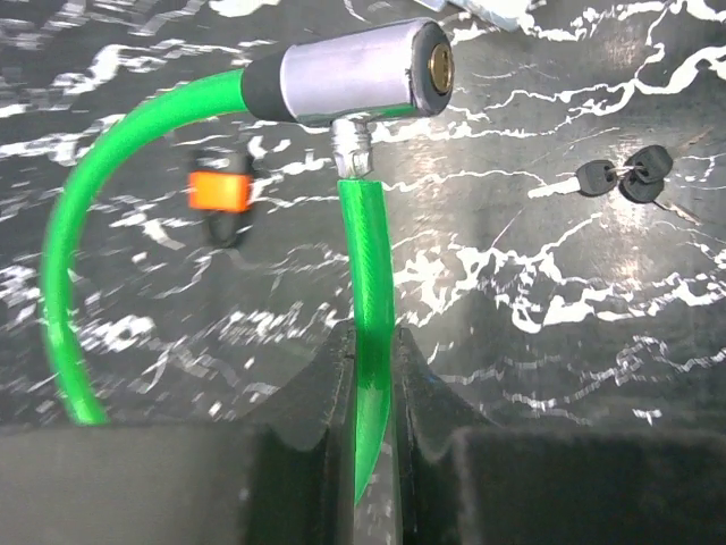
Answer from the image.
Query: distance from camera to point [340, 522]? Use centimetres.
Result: 6.6 cm.
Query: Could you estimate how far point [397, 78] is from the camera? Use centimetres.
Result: 11.4 cm.
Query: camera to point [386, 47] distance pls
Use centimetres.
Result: 11.5 cm.
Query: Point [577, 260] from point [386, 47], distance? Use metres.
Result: 0.248 m.
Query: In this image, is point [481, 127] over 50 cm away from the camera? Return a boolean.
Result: False
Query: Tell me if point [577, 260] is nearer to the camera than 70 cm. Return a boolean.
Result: True
